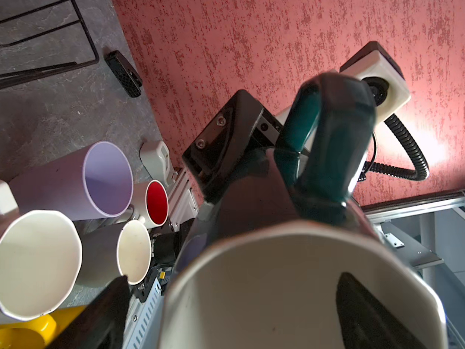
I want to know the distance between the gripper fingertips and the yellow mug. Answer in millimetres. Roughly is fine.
about 300 millimeters
